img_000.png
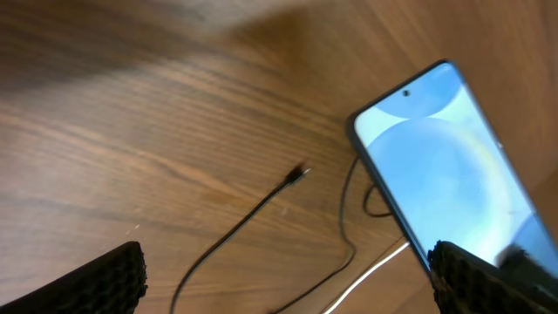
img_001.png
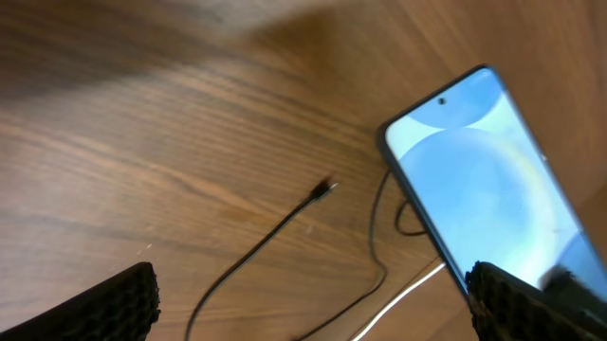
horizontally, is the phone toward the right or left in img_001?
right
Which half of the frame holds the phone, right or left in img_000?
right
